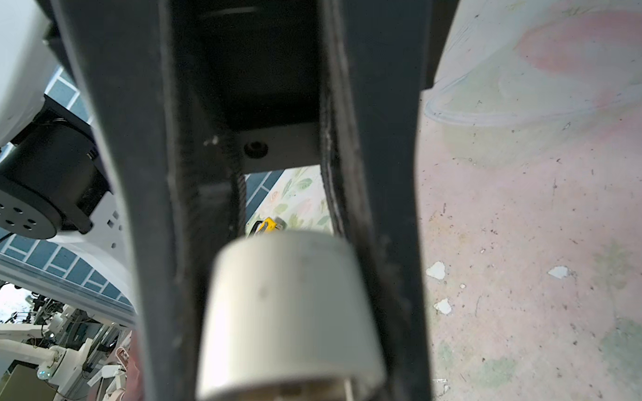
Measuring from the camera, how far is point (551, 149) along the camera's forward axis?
30.8 cm

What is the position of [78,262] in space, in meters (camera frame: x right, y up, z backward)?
(-0.540, -0.129, -0.677)

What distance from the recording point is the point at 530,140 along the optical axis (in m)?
0.327

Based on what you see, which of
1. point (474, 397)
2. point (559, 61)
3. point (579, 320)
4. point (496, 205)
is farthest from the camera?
point (559, 61)

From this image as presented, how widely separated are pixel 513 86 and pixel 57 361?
153.1cm

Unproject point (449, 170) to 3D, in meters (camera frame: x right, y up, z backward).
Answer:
(0.152, 0.034, -0.384)

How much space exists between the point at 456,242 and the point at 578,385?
13.8 cm

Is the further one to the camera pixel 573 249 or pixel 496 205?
pixel 496 205

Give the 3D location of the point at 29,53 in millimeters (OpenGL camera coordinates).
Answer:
(-160, 75, -162)

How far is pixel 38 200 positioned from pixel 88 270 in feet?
1.916

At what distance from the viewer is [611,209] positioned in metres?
0.252

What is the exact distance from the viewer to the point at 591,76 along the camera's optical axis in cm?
31.6

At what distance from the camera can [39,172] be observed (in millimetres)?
228

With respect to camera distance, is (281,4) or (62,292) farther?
(62,292)

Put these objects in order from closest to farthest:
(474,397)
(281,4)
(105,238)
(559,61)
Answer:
(281,4)
(474,397)
(105,238)
(559,61)

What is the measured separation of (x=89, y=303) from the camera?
0.706 m

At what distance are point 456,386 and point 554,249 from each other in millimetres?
131

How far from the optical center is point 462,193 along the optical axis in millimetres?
354

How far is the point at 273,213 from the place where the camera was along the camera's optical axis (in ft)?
2.188

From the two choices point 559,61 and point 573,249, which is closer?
point 573,249

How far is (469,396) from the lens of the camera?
25.6 centimetres

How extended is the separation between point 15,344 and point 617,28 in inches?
65.02

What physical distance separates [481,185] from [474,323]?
0.443 feet
